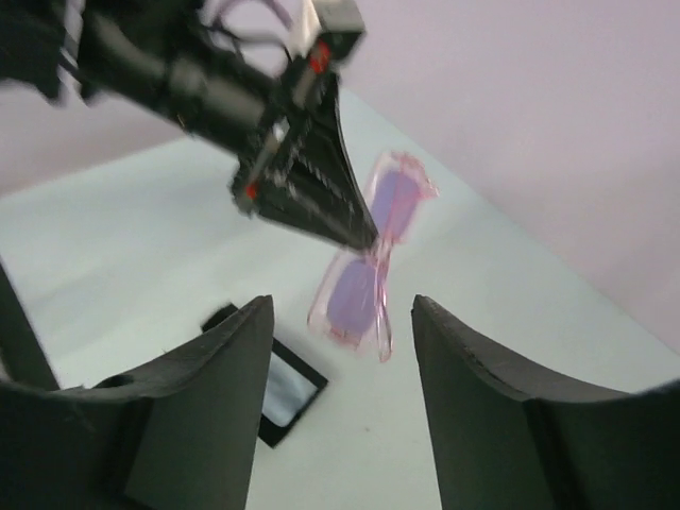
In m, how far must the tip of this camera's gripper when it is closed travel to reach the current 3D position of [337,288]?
0.099

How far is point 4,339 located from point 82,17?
0.441m

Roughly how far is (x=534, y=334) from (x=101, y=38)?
0.601m

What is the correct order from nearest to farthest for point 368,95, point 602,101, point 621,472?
1. point 621,472
2. point 602,101
3. point 368,95

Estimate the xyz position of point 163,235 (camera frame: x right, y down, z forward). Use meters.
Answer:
(-0.263, -0.032, 0.599)

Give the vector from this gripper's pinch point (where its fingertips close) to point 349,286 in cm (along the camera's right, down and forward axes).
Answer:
(0.4, 0.0, 10.0)

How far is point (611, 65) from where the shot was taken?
0.517 m

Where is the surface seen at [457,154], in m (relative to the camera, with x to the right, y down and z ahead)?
(0.207, -0.189, 0.760)

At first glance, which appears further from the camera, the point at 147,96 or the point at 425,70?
the point at 425,70

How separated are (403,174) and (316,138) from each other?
0.068 metres

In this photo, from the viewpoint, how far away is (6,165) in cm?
62.8

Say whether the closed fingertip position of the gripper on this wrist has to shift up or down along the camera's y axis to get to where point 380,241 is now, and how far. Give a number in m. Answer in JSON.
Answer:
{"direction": "up", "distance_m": 0.027}

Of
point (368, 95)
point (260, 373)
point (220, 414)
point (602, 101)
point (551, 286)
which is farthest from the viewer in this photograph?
point (368, 95)

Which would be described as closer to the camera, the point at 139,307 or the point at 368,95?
the point at 139,307

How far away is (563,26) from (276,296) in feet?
1.705

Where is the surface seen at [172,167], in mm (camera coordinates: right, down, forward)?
(-284, -149, 682)

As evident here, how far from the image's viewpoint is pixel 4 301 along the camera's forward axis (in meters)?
0.509

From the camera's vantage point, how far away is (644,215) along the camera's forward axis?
0.567 metres

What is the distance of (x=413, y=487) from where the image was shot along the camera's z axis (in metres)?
0.454

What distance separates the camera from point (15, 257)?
542 millimetres

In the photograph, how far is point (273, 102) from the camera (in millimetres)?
231

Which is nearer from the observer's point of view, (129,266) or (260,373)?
(260,373)

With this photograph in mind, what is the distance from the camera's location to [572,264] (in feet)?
2.242

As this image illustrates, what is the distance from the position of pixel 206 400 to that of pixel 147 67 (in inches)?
8.24

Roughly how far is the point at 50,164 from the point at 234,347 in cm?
74.5

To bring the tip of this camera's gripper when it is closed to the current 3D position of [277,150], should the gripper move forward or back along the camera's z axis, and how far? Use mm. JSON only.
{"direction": "forward", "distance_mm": 82}

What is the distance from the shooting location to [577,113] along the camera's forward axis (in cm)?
57.2
